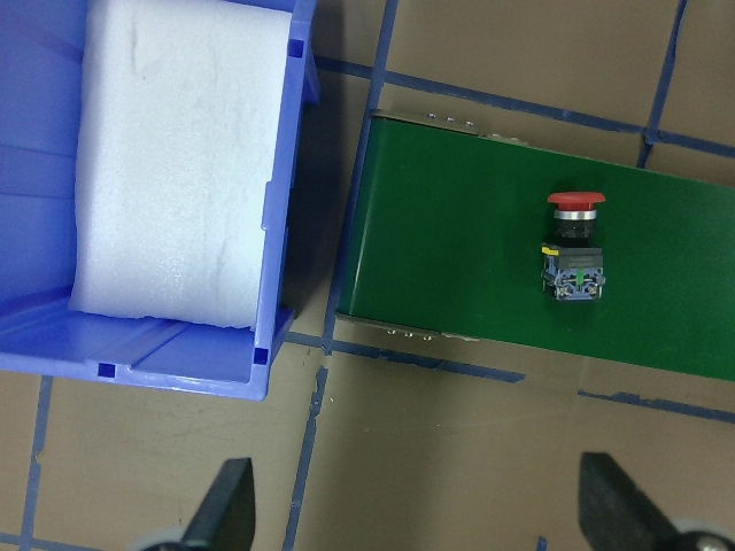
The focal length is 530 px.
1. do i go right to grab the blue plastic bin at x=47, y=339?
no
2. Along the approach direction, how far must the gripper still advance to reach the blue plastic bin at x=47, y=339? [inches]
8.2
